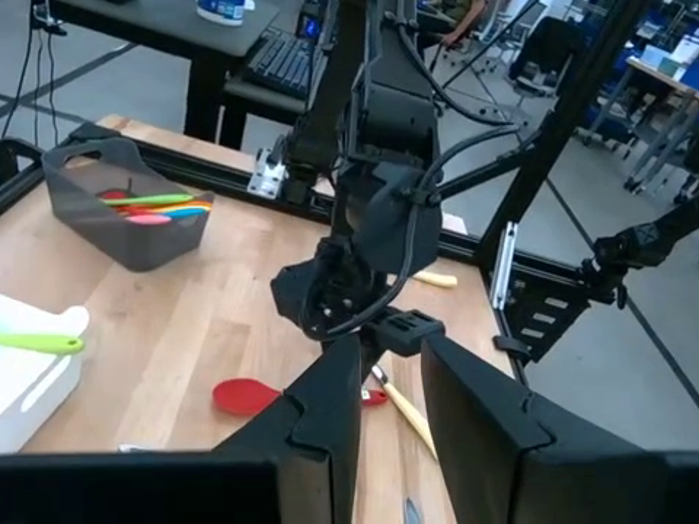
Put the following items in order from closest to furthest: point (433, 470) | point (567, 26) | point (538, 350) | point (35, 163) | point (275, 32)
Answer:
point (433, 470) < point (35, 163) < point (538, 350) < point (275, 32) < point (567, 26)

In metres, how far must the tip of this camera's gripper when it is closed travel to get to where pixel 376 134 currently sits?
0.295

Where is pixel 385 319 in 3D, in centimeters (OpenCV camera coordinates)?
(3.0, 4.8, 39.4)

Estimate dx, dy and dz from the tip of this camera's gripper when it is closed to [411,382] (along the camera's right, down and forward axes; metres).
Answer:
(0.069, 0.131, 0.482)

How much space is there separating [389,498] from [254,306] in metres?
0.283

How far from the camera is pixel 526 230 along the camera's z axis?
122.56 inches

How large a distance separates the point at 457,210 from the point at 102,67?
8.232 feet

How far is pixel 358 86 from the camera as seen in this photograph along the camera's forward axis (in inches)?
15.24

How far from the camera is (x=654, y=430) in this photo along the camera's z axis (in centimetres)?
199.1

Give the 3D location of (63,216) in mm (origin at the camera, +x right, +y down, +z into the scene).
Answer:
(-377, -60, 612)

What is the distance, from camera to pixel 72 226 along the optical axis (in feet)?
2.006

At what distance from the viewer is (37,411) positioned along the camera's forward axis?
0.384m

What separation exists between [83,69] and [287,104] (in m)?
2.619

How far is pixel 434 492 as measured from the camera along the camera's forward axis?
1.567ft

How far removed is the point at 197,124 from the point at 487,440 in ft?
3.737

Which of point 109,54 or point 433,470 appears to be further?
point 109,54

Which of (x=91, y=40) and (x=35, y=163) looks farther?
(x=91, y=40)

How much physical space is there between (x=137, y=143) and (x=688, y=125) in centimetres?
494.8

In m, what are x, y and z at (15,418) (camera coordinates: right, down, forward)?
(-0.256, 0.120, 0.353)

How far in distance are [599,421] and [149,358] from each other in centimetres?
196.6

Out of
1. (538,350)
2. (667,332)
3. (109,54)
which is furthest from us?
(109,54)

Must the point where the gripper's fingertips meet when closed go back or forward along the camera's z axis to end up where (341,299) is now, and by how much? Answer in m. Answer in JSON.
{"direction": "forward", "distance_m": 0.273}

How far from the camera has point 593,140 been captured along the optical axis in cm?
543.9

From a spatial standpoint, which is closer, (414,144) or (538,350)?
(414,144)

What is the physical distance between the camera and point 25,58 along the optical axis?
2828mm

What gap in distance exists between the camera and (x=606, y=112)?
17.233 feet

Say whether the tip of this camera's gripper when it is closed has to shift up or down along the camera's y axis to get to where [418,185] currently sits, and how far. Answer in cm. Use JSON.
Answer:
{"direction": "up", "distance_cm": 7.4}
